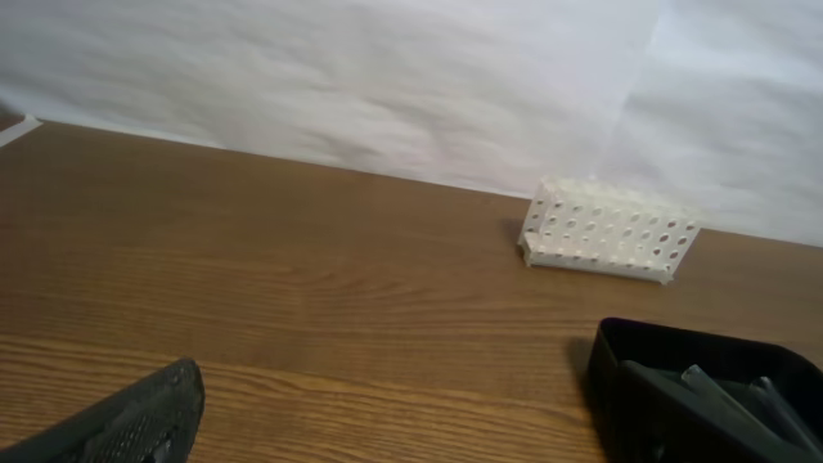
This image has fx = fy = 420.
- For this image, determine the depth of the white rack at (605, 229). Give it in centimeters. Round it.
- Estimated at 47cm.
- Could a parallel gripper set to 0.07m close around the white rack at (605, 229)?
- No
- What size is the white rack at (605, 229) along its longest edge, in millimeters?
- Looks like 185mm.
